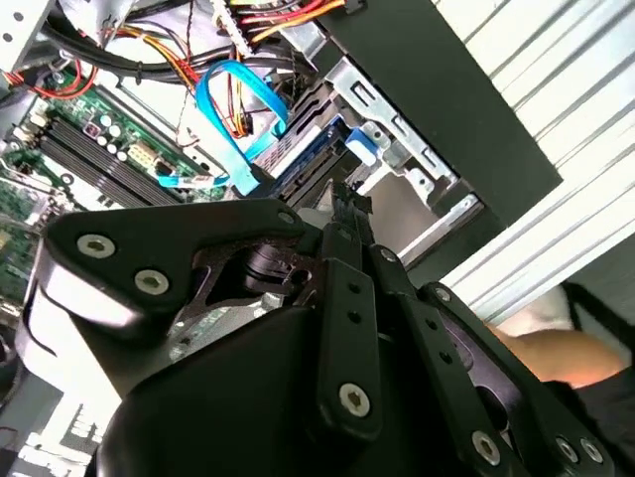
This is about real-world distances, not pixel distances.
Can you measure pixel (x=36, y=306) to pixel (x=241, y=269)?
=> 0.050 metres
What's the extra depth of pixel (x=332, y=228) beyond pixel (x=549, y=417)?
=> 0.032 metres
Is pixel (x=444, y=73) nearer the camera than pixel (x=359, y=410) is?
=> No
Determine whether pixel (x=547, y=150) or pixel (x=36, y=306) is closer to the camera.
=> Pixel (x=36, y=306)
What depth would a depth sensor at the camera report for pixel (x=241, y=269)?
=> 0.111 metres
